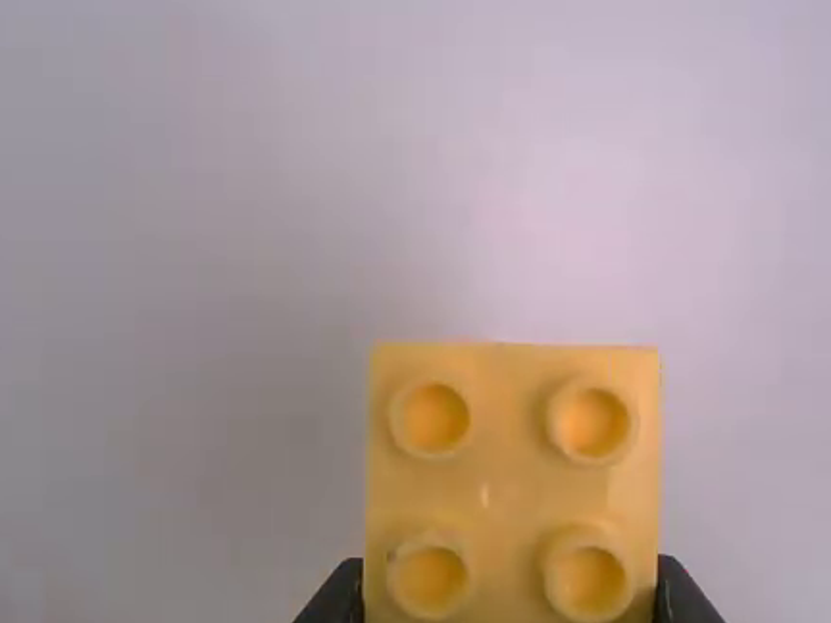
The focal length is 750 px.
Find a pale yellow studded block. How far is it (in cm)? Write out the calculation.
Pixel: (514, 456)
Opposite edges: (365, 527), (656, 535)
Span in the image = sqrt((656 - 365)^2 + (535 - 527)^2) = 291 px
Actual span: about 3.2 cm
Depth = focal length * actual span / span in the image = 750 * 3.2 / 291 = 8.2 cm
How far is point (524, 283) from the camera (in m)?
0.175
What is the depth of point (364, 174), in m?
0.167
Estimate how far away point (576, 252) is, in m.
0.177
